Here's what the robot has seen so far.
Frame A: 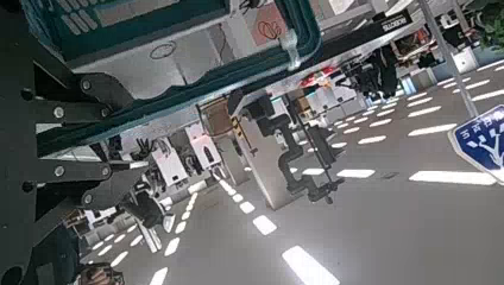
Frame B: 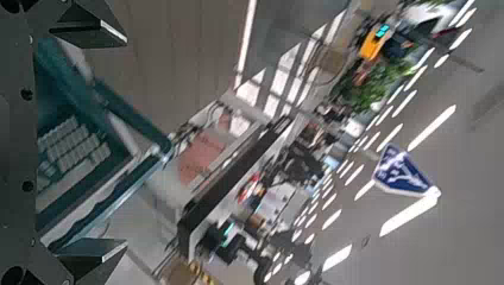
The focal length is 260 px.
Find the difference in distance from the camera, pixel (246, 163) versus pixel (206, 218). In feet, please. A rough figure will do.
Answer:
1 ft
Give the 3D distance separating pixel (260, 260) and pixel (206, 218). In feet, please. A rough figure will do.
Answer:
2 ft
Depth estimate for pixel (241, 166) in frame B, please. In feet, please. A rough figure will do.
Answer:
6 ft
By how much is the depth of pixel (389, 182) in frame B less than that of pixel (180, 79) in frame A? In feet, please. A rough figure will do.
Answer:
4 ft
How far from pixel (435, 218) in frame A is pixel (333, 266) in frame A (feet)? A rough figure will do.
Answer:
4 ft
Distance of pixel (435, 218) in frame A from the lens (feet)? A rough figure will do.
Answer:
9 ft
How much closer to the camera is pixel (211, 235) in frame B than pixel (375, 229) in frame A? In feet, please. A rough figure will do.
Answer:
5 ft
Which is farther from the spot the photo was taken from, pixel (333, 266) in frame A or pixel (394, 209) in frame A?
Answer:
Pixel (394, 209) in frame A
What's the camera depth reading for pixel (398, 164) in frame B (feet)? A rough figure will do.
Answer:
7 ft
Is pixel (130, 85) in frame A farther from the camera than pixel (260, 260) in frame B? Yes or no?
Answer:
Yes
